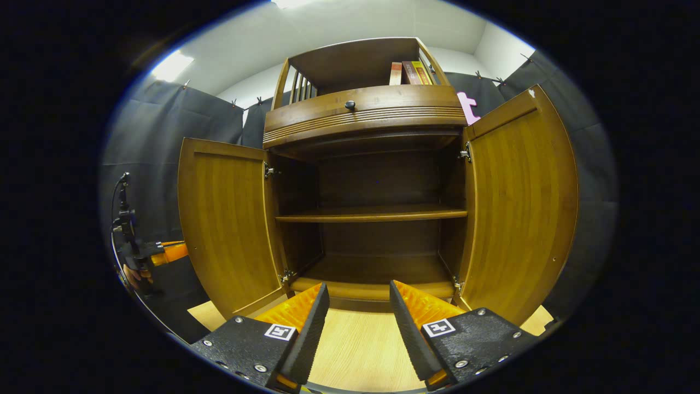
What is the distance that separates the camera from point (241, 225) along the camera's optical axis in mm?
414

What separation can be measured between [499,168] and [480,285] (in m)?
0.295

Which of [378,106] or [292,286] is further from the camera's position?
[292,286]

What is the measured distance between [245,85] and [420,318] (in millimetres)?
2066

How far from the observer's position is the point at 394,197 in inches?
32.38

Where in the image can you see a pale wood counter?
(355,351)

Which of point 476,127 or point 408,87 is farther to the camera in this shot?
point 408,87

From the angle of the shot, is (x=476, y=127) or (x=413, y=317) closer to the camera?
(x=413, y=317)

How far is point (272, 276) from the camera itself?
49.8 centimetres

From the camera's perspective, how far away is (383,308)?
524 millimetres

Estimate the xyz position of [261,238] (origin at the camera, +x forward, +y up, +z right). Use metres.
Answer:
(0.482, -0.133, -0.281)

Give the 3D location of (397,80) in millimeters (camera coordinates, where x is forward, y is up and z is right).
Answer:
(538, 563, 188)

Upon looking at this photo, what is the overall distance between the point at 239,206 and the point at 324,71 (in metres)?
0.879

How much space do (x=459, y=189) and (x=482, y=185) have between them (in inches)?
6.00

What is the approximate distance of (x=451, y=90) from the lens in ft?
1.125

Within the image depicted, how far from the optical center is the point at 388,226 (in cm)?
84.9

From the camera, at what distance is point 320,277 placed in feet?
2.128

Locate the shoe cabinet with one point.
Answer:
(366, 180)

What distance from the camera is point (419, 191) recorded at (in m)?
0.790
